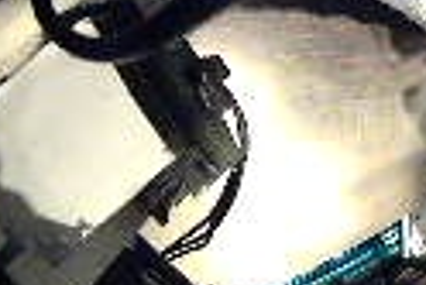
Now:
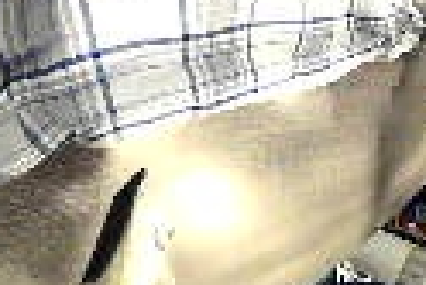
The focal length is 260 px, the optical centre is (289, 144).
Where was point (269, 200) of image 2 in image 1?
[283, 141]
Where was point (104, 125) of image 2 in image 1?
moved
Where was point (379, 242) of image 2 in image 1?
out of view
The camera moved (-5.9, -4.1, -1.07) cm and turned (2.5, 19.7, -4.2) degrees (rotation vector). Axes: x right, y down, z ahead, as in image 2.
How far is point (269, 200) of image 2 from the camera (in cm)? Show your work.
Same point in image 1: (283, 141)
Lens distortion: small
Corrected for the turn = (283, 141) rotated by (-2.5, -19.7, 4.2) degrees = (189, 149)
Shift in x = 189 - 269 = -80 px
Pixels from centre = 189 - 289 = -100 px
Depth = (focal length * move right - pixels from centre * move ahead) / shift = (260 * (-5.9) - (-100) * (-1.07)) / (-80) = (-1534 - 107) / (-80) = -1641 / (-80) = 20.5 cm
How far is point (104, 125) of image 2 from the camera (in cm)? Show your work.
Same point in image 1: it moved, so can't triangulate
Depth ≈ 8.2 cm
